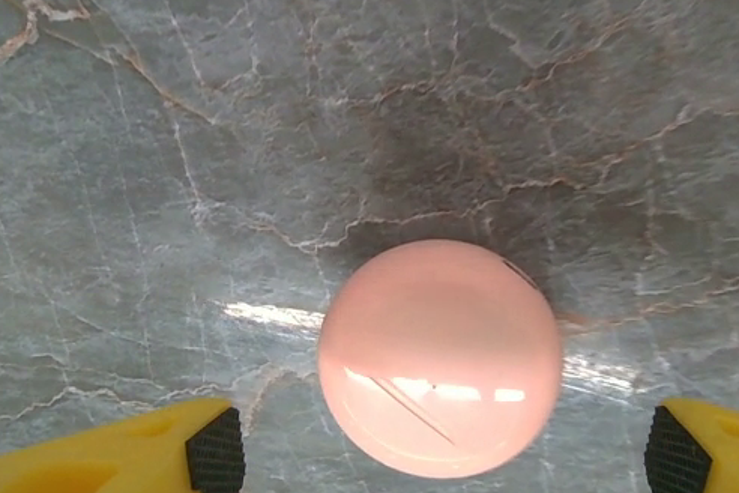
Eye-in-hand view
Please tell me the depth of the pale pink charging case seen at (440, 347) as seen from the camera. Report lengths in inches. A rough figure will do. 4 in
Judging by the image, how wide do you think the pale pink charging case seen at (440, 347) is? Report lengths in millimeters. 47 mm
